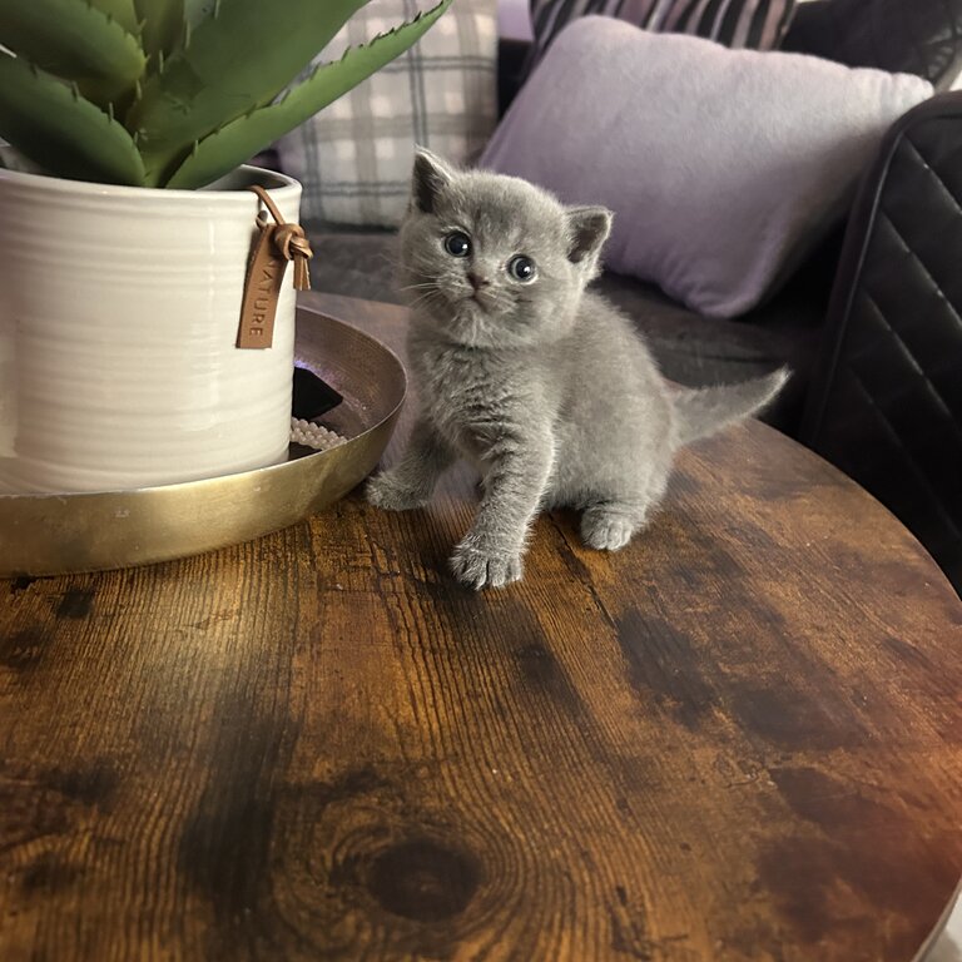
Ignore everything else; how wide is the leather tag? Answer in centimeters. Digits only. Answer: 1.3
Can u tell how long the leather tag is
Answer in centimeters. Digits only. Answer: 4.6
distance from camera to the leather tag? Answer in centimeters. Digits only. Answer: 53.5
